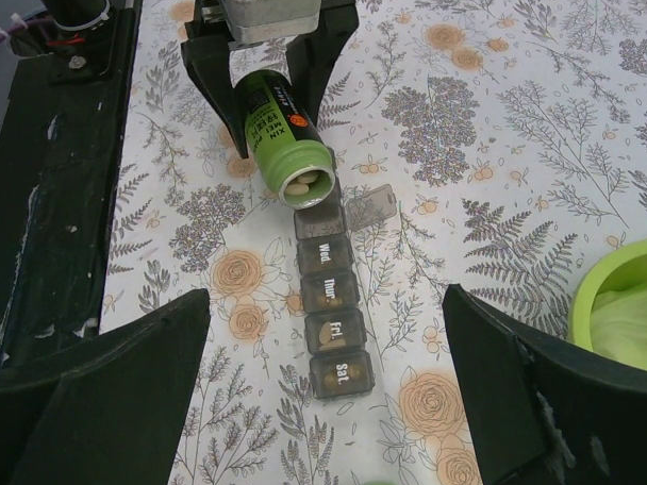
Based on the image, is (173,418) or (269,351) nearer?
(173,418)

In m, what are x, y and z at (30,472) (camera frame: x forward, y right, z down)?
(0.065, -0.046, 0.036)

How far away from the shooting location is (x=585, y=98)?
1.249ft

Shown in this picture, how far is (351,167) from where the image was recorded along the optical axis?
0.367m

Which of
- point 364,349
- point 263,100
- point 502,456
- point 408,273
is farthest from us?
point 408,273

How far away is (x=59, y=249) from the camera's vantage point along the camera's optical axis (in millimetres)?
359

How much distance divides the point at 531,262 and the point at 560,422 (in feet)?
0.866

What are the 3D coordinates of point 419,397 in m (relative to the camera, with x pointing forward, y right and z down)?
(0.274, 0.064, 0.103)

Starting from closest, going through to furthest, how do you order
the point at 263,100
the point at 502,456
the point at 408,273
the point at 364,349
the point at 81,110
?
1. the point at 502,456
2. the point at 364,349
3. the point at 263,100
4. the point at 408,273
5. the point at 81,110

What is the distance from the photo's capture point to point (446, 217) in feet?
1.102

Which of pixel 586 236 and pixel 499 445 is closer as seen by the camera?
pixel 499 445

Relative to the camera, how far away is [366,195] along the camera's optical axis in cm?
35.2

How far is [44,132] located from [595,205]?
516 mm

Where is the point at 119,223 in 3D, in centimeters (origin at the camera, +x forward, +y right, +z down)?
(36.1, -17.6, -1.6)

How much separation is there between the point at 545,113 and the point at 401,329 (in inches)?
9.66

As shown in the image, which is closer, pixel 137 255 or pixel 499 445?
pixel 499 445

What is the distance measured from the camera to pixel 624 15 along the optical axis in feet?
1.404

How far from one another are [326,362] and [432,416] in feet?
0.255

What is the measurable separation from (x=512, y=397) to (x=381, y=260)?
23.2cm

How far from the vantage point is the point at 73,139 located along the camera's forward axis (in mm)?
417

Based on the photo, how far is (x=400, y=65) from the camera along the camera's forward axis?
1.385 ft

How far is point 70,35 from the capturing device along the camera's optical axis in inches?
18.82

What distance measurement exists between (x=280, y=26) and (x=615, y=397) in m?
0.188
